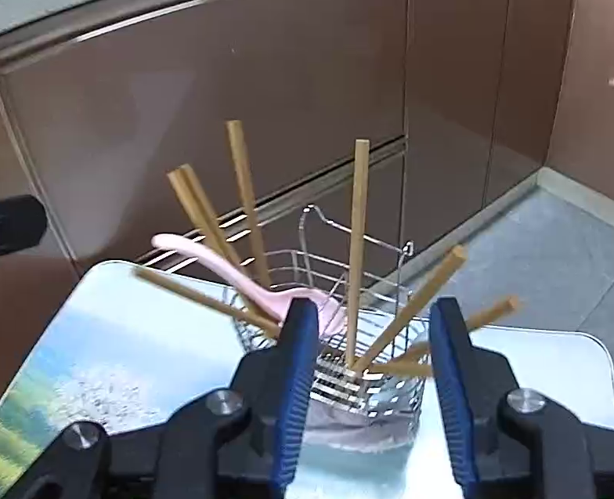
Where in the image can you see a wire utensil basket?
(334, 263)

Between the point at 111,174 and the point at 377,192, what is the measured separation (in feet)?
1.553

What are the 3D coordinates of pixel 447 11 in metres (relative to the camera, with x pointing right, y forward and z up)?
(0.225, 0.694, 0.389)

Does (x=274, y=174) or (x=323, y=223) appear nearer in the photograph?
(x=274, y=174)

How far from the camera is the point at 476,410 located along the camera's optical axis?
3.24 inches

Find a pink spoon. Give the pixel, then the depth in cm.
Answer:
(201, 251), 32.4 cm

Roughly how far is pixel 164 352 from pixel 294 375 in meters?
0.408

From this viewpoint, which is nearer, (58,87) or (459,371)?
(459,371)

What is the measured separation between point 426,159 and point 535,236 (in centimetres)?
50.1

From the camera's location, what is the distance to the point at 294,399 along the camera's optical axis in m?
0.096

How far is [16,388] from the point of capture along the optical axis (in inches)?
17.23

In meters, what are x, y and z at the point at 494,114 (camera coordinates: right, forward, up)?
(0.401, 0.947, 0.285)

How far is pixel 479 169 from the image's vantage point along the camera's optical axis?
1.029 meters

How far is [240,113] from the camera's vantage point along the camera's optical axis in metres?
0.589

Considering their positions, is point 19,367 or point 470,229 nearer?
point 19,367

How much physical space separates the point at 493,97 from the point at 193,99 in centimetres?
66.1

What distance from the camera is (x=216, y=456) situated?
0.077 meters

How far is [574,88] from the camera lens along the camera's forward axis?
104.4cm

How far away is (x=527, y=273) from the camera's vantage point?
1.088m

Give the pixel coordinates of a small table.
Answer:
(68, 377)
